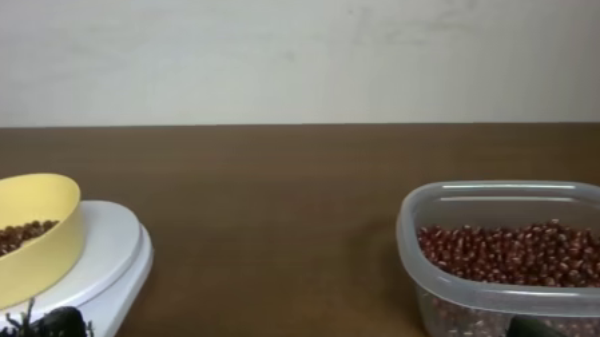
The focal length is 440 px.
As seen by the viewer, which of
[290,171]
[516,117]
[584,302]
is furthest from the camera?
[516,117]

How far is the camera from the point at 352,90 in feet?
1.978

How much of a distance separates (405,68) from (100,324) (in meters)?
0.466

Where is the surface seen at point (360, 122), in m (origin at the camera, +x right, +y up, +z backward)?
(0.086, 0.066, -0.625)

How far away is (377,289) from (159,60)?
449 mm

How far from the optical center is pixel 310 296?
1.098ft

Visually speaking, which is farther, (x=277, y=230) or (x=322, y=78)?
(x=322, y=78)

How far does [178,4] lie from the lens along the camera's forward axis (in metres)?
0.571

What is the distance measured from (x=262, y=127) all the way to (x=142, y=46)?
0.201m

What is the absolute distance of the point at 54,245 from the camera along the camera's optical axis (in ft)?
0.940

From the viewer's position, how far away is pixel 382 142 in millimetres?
567

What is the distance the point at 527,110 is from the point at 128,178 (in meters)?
0.528

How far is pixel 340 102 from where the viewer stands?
0.613 meters

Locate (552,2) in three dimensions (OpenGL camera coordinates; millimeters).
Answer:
(305, 201, -523)

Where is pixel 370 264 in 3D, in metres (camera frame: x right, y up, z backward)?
(0.059, -0.080, -0.364)

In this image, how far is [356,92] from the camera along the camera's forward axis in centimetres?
60.4

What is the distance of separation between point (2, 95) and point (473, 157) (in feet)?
2.263

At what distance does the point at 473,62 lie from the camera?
56.8 cm

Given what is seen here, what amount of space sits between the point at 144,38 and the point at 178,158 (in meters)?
0.181

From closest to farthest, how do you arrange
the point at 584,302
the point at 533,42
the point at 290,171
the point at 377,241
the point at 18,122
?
the point at 584,302
the point at 377,241
the point at 290,171
the point at 533,42
the point at 18,122

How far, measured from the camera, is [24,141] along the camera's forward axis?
24.91 inches

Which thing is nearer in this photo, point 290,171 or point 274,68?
point 290,171

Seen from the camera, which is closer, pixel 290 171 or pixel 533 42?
pixel 290 171
